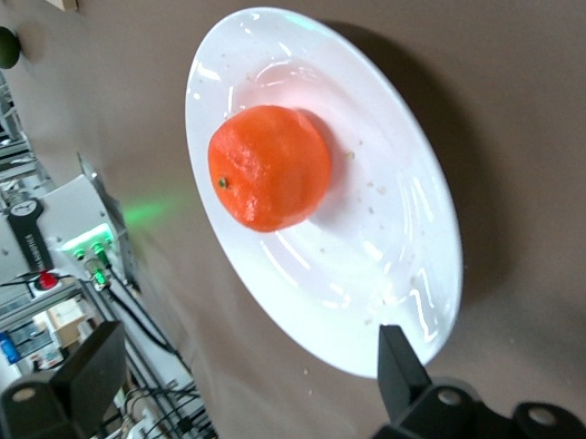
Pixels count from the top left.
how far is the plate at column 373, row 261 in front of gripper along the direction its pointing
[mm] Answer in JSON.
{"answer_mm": 86}

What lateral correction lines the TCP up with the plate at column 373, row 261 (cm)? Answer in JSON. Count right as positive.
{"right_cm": 6.4}

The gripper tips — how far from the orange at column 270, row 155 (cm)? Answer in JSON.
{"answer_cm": 9.3}

